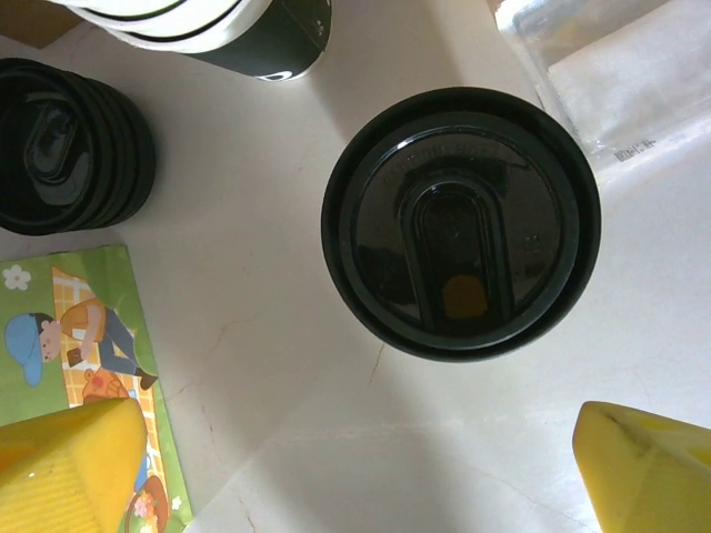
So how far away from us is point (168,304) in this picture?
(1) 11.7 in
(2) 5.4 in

1

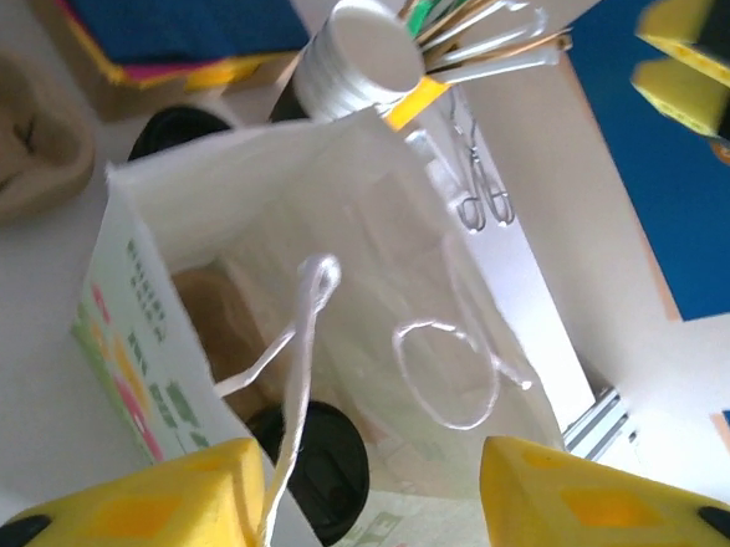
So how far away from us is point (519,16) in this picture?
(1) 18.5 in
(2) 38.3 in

1

